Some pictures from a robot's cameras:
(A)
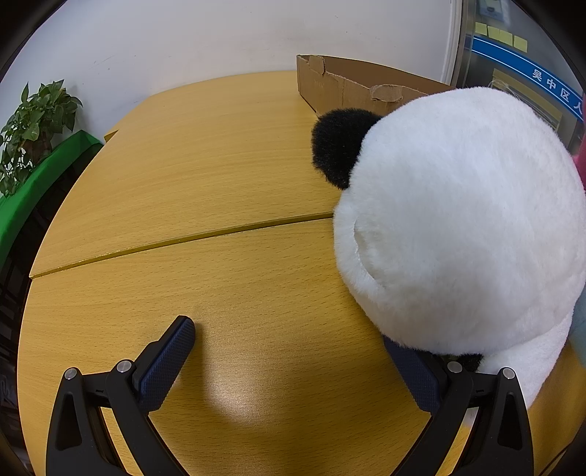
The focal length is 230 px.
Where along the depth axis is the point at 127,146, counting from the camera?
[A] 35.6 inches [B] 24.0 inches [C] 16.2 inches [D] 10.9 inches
D
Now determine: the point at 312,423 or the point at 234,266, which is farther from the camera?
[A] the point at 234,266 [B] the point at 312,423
A
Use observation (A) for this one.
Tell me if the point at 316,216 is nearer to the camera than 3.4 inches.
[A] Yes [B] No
B
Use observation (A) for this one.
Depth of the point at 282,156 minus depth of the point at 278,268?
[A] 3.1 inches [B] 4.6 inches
A
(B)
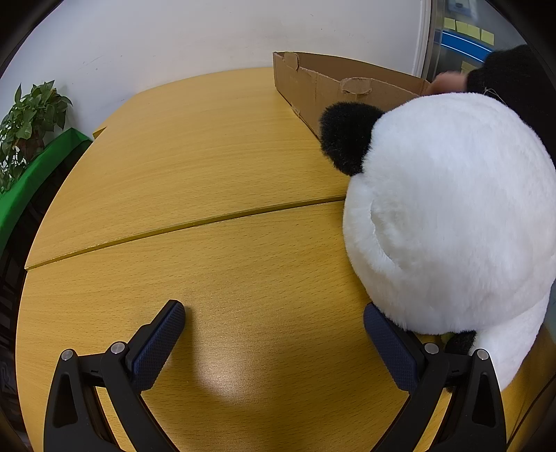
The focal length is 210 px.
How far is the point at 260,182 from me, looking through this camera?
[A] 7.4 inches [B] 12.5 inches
A
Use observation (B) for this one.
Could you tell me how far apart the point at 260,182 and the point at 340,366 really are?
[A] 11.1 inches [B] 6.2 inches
B
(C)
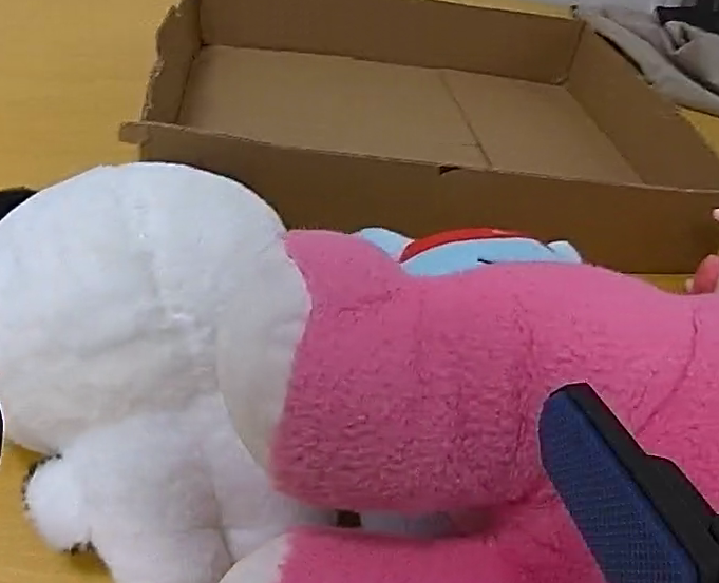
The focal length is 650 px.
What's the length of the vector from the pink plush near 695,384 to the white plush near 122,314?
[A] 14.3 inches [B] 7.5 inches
B
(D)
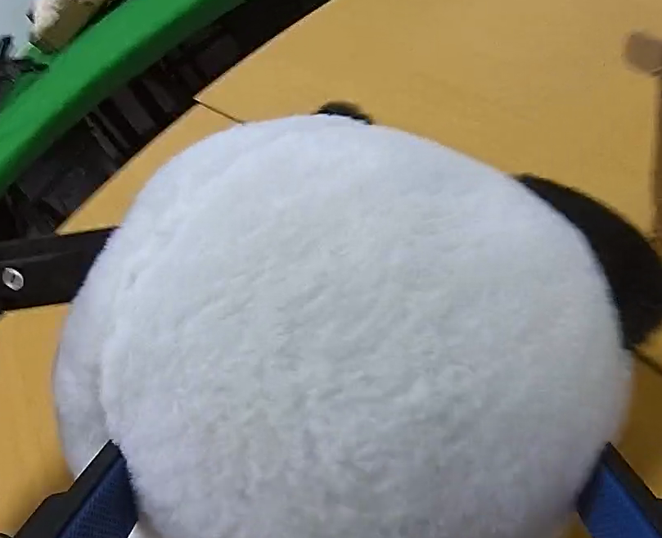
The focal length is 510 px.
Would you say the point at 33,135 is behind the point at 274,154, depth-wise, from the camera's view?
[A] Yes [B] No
A
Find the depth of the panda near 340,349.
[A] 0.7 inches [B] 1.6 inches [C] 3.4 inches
C
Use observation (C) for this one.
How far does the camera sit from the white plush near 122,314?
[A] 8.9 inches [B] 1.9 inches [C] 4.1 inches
A
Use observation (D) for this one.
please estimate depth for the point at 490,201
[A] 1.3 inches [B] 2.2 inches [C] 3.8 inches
C
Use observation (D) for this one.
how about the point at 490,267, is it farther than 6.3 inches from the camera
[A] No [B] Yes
A
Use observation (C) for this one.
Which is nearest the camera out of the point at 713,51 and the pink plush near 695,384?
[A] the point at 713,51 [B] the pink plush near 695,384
B
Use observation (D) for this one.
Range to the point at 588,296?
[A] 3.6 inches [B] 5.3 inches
A
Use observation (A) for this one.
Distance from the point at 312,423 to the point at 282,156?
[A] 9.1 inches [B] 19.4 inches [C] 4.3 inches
A
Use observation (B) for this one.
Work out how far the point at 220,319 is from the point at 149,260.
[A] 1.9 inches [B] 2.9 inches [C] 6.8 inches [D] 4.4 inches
B
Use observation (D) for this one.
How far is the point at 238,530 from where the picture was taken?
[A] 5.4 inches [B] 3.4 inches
B
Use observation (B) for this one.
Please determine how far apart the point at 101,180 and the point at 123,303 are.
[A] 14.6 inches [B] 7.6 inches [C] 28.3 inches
B
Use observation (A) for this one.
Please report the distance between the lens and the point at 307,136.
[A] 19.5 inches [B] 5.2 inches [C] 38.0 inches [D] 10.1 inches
D
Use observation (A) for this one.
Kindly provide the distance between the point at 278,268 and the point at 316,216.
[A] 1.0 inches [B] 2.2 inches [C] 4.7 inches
B
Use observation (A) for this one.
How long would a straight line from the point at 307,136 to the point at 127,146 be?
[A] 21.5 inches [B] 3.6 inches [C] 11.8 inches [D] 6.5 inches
C
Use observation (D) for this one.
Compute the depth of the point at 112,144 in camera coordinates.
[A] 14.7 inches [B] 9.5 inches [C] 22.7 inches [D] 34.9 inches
D
